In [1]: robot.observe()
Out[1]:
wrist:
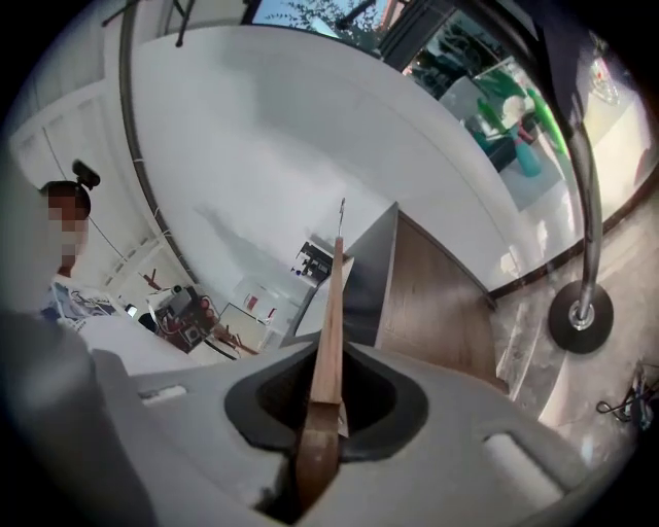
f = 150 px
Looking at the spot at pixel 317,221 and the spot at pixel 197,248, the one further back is the spot at pixel 197,248.
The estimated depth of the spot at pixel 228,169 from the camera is 587 millimeters.
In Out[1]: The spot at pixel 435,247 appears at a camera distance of 481 millimeters.
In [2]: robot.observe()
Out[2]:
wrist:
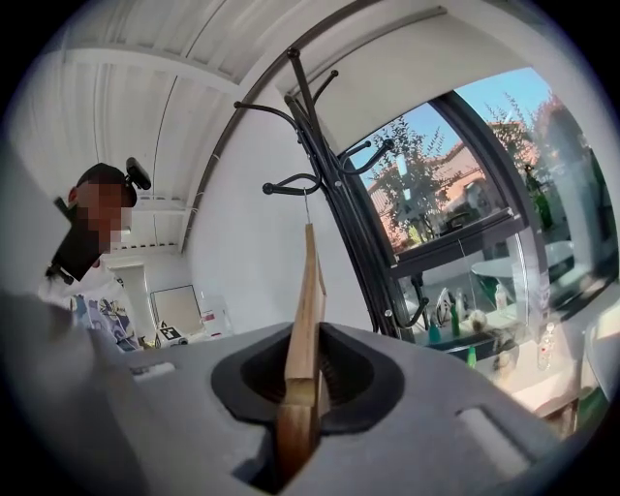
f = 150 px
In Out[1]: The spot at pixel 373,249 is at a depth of 411 millimeters.
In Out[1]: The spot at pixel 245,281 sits 1371 millimeters from the camera.
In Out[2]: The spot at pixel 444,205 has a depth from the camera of 535 millimeters.
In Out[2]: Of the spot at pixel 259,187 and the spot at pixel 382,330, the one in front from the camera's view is the spot at pixel 382,330.
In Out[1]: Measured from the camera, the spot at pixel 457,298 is 396 millimeters away.
